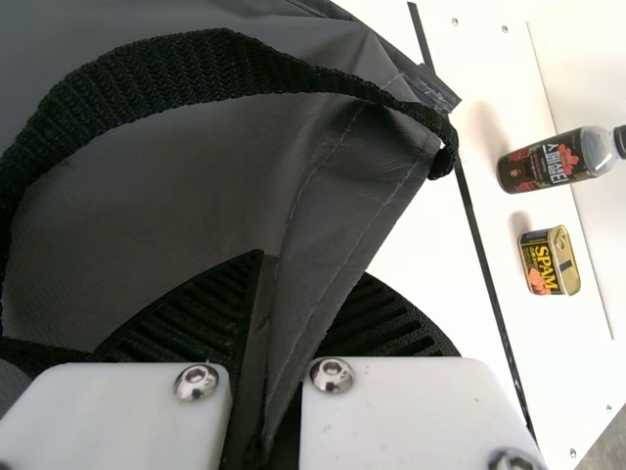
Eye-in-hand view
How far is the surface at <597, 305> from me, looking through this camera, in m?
0.655 m.
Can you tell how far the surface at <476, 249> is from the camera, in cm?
50.5 cm.
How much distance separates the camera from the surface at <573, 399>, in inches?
22.6 in.
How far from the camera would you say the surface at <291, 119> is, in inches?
10.7 in.
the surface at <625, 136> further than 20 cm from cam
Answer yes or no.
Yes.
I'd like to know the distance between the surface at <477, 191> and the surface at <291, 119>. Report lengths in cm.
35.1 cm.
